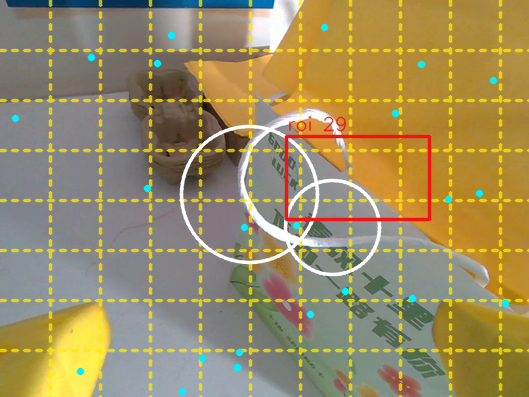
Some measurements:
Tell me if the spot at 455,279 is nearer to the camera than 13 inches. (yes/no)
Yes

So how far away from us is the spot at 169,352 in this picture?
~12.9 inches

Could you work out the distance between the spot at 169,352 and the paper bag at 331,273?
~8.5 inches

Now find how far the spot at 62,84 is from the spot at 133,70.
~4.7 inches

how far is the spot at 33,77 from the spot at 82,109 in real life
~3.6 inches

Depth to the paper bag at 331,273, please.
~8.0 inches

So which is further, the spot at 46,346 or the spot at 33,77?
The spot at 33,77

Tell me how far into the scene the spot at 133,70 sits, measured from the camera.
~23.1 inches

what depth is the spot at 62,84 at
~21.8 inches

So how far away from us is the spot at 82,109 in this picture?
~21.0 inches

